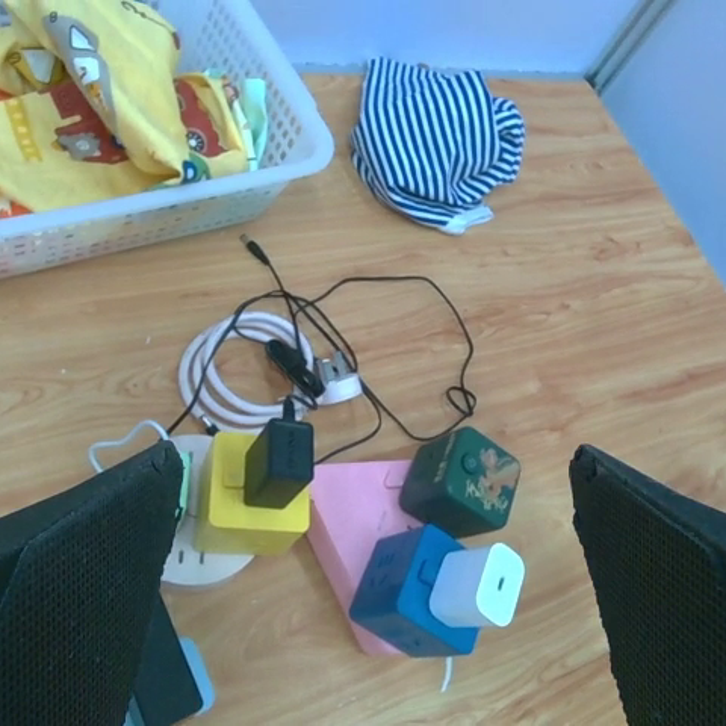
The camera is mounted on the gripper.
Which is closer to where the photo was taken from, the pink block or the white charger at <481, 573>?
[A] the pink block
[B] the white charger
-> B
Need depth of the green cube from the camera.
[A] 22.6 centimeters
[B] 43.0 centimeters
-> B
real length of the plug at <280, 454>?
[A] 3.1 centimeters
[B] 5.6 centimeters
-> B
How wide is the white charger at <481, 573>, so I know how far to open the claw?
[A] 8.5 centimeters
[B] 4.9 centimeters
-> B
